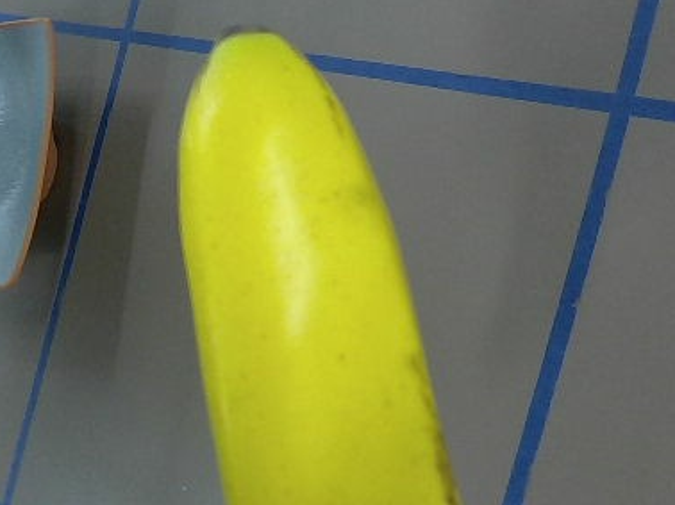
Which has the larger depth value, the point at (643, 227) or the point at (379, 107)? -> The point at (379, 107).
Compute the depth of the point at (436, 215) in camera coordinates. No need to be exact. -> About 19 inches.
Work out how far the point at (604, 125) is from the camera's viewpoint. No need to be exact. -> About 17 inches.
